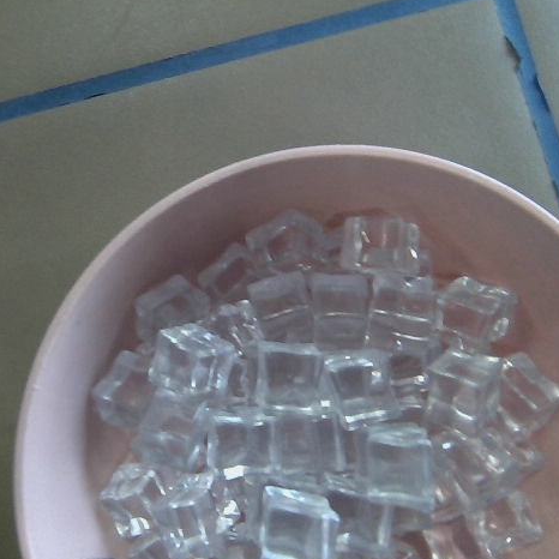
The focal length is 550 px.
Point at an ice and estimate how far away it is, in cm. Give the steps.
Location: (121, 394)
Edges: (108, 423), (139, 355)
Apparent size = √((139 - 108)² + (423 - 355)²) = 75 px
Physical size ≈ 2.9 cm
Depth = focal length × physical size / apparent size = 550 × 2.9 / 75 = 21.3 cm
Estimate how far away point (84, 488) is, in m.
0.208
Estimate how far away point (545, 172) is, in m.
0.272
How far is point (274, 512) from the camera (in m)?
0.204
